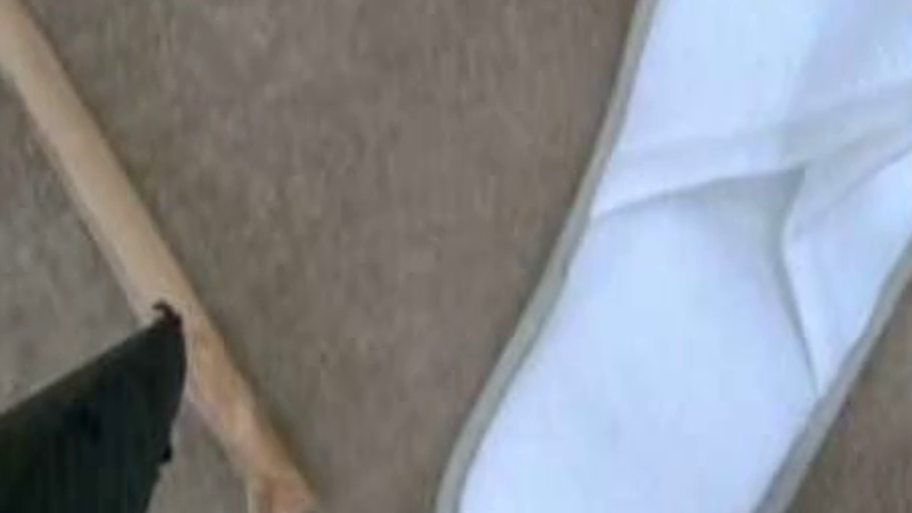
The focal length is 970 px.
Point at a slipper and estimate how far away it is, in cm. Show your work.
Location: (834, 13)
Edges: (597, 146), (911, 270)
Size in pixels = √((911 - 597)² + (270 - 146)²) = 338 px
True size ≈ 10.1 cm
Distance from the camera = focal length · true size / size in pixels = 970 · 10.1 / 338 = 29.0 cm
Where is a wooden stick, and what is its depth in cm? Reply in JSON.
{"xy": [101, 188], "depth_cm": 31.3}
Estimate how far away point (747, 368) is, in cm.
28.7
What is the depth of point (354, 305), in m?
0.314
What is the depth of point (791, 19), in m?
0.281
